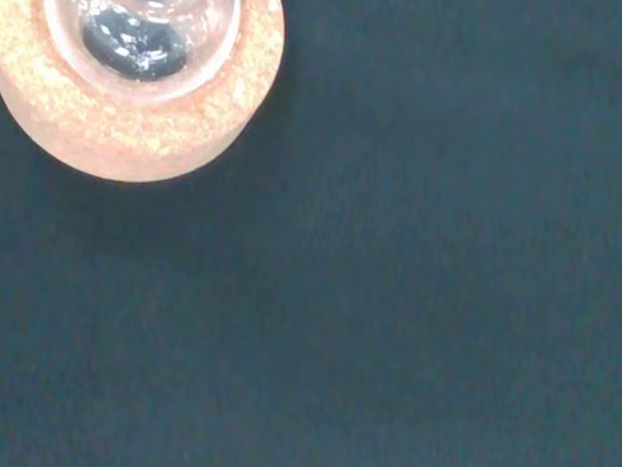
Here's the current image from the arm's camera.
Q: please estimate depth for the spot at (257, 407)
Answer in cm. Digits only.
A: 25.3
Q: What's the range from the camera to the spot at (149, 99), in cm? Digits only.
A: 23.2
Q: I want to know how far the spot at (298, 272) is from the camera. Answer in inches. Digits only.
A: 10.4
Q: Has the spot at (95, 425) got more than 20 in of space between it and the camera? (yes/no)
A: No
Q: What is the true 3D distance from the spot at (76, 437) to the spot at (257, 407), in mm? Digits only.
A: 50
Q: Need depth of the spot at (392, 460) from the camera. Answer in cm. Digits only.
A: 26.1
